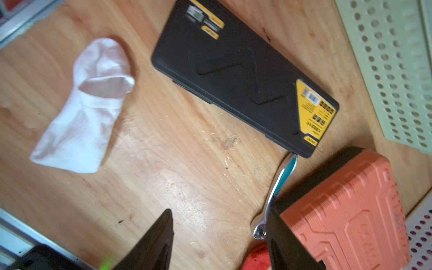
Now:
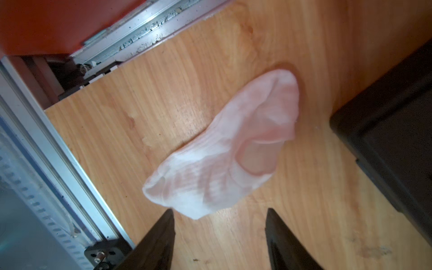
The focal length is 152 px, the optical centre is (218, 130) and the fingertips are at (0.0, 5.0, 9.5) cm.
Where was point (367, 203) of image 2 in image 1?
[205, 110]
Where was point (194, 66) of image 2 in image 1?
[48, 52]
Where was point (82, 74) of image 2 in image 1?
out of view
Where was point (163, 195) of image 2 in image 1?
[51, 154]
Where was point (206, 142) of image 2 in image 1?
[74, 99]
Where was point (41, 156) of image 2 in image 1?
out of view
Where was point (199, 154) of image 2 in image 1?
[73, 111]
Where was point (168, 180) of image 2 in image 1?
[54, 143]
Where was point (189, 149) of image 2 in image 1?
[63, 111]
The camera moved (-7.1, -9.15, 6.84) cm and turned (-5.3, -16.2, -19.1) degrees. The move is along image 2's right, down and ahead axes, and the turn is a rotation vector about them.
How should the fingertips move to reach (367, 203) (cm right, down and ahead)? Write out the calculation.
Match in image 1: (205, 110)
Lens distortion: small
With the camera's turn undone = (205, 110) rotated by (5.3, 16.2, 19.1) degrees = (258, 99)
Disparity in x = 258 - 367 = -109 px
Pixels from centre = 258 - 218 = 40 px
Depth = (focal length · move right - pixels from centre · move ahead) / disparity = (152 · (-7.1) - 40 · 6.84) / (-109) = (-1079.2 - 273.6) / (-109) = -1352.8 / (-109) = 12.4 cm
Right of the camera ≈ 12.2 cm
Down from the camera ≈ 5.6 cm
Offset = (right, down, depth) - fingertips = (12.2, 5.6, 12.4) - (0.0, 5.0, 9.5) = (12.2, 0.6, 2.9) cm
Between the fingers? no
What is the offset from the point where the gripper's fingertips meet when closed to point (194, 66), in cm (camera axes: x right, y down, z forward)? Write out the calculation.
Match in image 1: (48, 52)
Lens distortion: small
With the camera's turn undone = (48, 52) rotated by (5.3, 16.2, 19.1) degrees = (145, 14)
Disparity in y = 14 - 66 = -52 px
Pixels from centre = 14 - 130 = -116 px
Depth = (focal length · move down - pixels from centre · move ahead) / disparity = (152 · (-9.15) - (-116) · 6.84) / (-52) = (-1390.8 - (-793.44)) / (-52) = -597.36 / (-52) = 11.5 cm
Right of the camera ≈ -1.8 cm
Down from the camera ≈ -4.6 cm
Offset = (right, down, depth) - fingertips = (-1.8, -4.6, 11.5) - (0.0, 5.0, 9.5) = (-1.8, -9.6, 2.0) cm
Between the fingers? no
